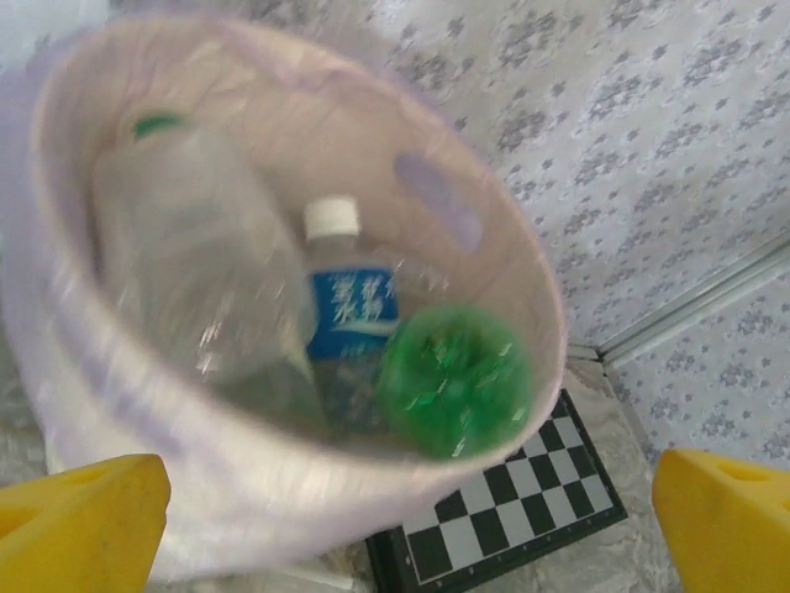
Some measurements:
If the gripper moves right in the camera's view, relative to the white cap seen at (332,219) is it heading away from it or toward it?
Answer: away from it
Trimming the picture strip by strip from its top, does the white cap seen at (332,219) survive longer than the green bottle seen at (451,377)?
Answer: no
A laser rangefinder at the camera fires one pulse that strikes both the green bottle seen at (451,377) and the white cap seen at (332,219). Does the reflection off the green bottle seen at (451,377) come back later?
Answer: no
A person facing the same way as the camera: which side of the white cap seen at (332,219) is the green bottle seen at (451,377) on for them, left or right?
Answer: right
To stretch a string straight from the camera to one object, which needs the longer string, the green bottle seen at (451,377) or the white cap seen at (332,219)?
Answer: the white cap
